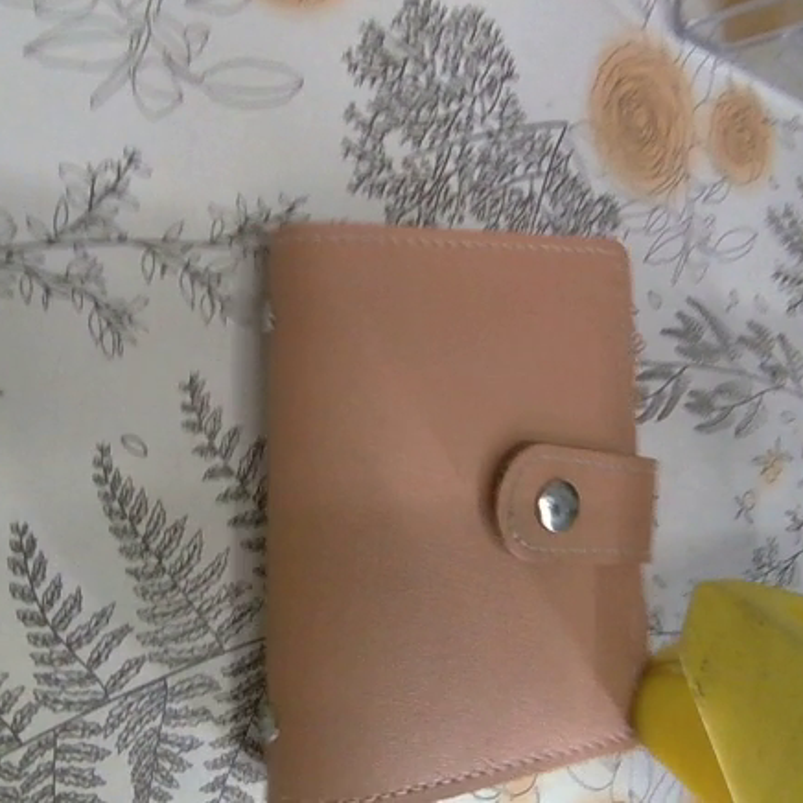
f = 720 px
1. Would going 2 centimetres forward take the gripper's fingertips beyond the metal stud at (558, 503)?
No.
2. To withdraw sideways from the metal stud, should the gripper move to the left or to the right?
Left.
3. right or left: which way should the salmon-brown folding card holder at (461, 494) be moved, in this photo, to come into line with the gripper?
Left.
